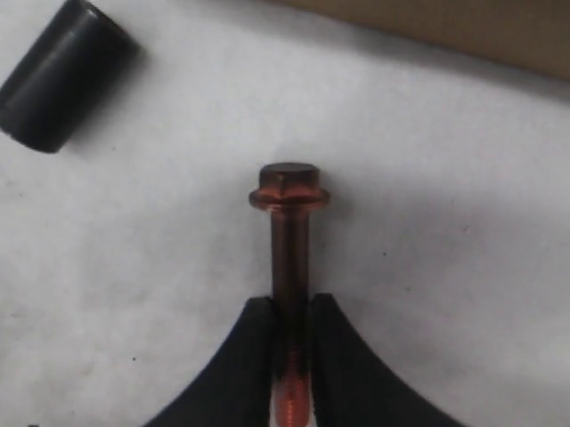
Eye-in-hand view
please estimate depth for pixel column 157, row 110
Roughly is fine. That's 11 cm.
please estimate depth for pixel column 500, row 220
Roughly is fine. That's 12 cm.
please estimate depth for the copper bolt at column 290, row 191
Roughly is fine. That's 10 cm.
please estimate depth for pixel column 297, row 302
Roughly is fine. That's 10 cm.
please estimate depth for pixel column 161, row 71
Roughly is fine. That's 11 cm.
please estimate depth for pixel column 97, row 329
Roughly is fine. That's 12 cm.
